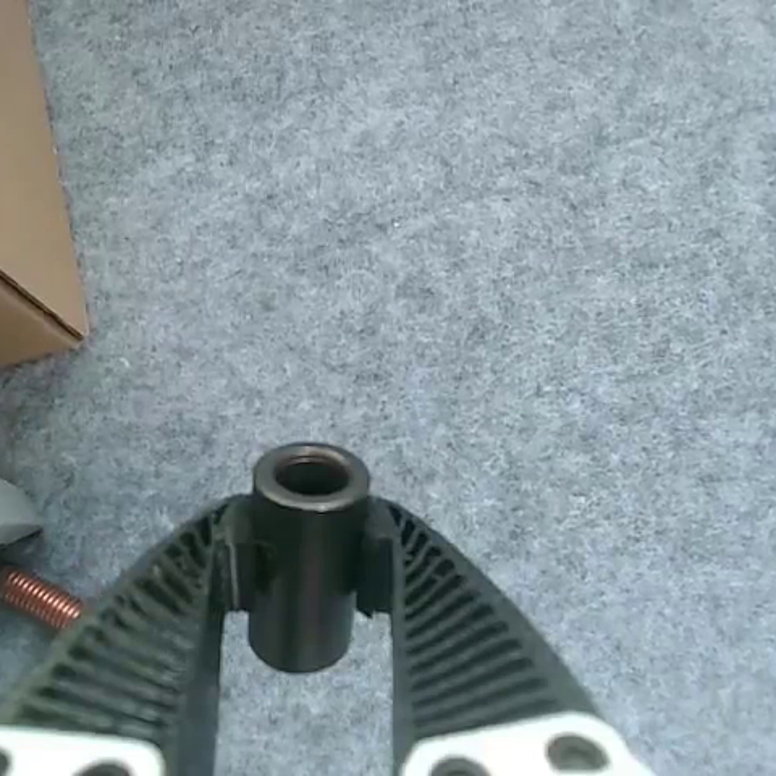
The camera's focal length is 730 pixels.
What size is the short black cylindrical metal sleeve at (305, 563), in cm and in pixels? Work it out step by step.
Physical span ≈ 4.0 cm
Opposite edges: (299, 672), (312, 443)
Span in pixels = √((312 − 299)² + (672 − 443)²) = 229 px
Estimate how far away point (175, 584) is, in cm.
10.4
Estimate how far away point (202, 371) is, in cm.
20.6
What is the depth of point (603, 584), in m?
0.183
